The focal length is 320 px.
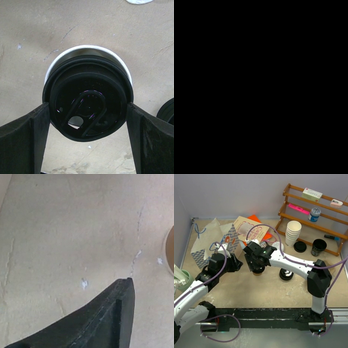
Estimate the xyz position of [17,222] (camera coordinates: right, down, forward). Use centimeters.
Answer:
(-5.1, -3.1, 27.5)

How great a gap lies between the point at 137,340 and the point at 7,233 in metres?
0.138

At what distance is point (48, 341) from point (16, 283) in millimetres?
194

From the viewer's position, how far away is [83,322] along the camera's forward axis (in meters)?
0.096

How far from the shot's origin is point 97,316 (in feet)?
0.326

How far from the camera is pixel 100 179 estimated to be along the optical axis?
0.290m

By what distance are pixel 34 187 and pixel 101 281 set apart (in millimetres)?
95

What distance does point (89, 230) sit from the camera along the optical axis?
0.286 metres

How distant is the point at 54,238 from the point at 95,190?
54mm

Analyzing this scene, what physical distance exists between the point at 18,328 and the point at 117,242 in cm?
10.2

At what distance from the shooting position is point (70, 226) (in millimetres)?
283

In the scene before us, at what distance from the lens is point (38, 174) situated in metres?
0.280

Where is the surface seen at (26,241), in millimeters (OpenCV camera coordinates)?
(-45, -16, 275)

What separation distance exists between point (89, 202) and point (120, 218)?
29mm

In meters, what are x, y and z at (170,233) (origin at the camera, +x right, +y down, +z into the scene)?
(0.075, -0.024, 0.289)

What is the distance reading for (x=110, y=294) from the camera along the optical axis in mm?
122

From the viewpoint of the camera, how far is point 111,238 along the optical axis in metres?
0.289

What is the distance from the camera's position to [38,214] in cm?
27.8
